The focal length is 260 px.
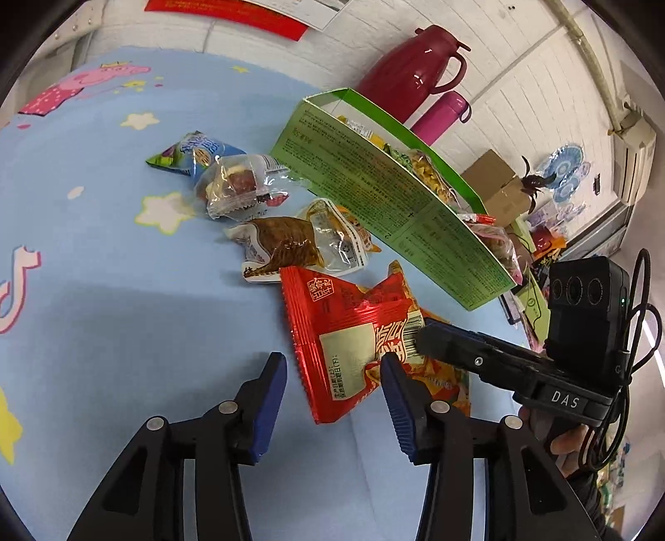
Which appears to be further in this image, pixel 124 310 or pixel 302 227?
pixel 302 227

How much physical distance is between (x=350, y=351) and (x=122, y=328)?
0.12 meters

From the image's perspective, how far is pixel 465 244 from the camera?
0.702 feet

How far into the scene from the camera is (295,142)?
18.1 cm

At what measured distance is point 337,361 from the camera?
126mm

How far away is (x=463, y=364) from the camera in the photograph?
12.8 cm

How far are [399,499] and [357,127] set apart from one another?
337mm

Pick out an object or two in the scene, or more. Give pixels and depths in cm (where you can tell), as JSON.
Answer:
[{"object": "red thermos", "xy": [407, 63]}, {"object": "red snack packet", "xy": [345, 333], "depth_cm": 12.8}, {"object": "brown cake", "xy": [241, 187], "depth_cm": 12.4}]

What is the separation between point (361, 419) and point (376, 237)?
16.2 cm

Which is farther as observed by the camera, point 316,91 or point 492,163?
point 492,163

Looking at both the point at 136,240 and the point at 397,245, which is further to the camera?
the point at 397,245

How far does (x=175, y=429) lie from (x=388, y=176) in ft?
0.68

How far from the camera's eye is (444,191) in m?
0.29

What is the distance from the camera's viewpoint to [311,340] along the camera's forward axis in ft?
0.42

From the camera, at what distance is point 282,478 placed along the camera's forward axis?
0.10m

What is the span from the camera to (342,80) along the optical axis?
0.44 m

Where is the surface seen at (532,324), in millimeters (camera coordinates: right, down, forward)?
(729, 115, 728)

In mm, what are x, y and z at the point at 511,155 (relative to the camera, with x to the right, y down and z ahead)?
(662, -511, 684)
